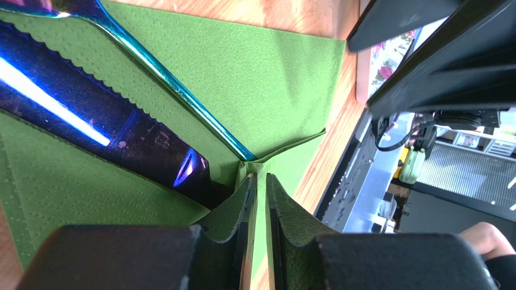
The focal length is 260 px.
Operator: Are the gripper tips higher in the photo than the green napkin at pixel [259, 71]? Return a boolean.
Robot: False.
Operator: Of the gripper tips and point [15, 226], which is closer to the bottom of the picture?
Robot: Point [15, 226] is closer to the bottom edge than the gripper tips.
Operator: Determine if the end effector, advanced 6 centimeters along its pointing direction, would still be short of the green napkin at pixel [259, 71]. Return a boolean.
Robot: False
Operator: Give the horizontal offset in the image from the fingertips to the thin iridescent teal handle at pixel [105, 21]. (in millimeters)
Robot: Estimate: 43 millimeters left.
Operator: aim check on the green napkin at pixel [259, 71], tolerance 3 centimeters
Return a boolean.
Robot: False
